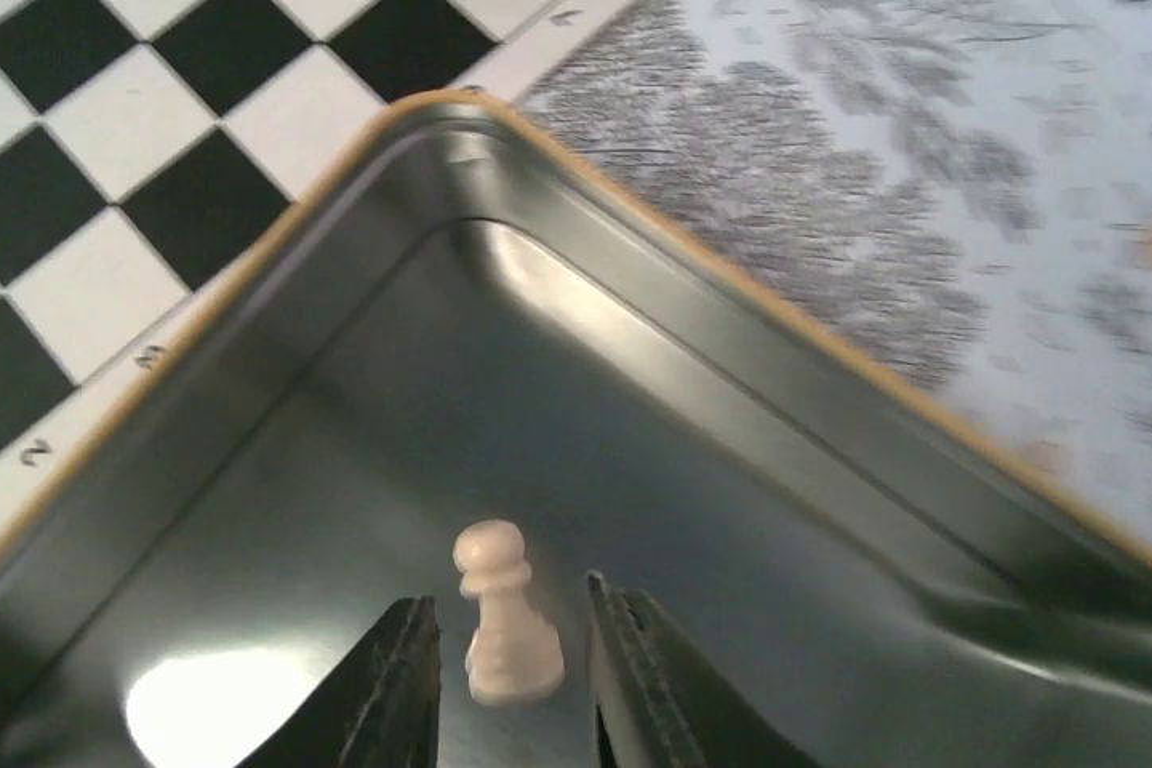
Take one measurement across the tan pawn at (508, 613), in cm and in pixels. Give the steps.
Physical size ≈ 4.1 cm
Opposite edges: (498, 521), (519, 702)
Size in pixels = √((519 - 498)² + (702 - 521)²) = 182 px
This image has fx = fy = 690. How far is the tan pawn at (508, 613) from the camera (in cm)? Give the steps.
Distance = focal length · physical size / size in pixels = 690 · 4.1 / 182 = 15.5 cm
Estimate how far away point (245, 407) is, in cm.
16.8
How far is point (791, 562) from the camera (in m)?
0.162
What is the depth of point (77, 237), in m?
0.186
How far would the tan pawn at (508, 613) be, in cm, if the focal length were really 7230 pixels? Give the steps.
Distance = focal length · physical size / size in pixels = 7230 · 4.1 / 182 = 162.9 cm
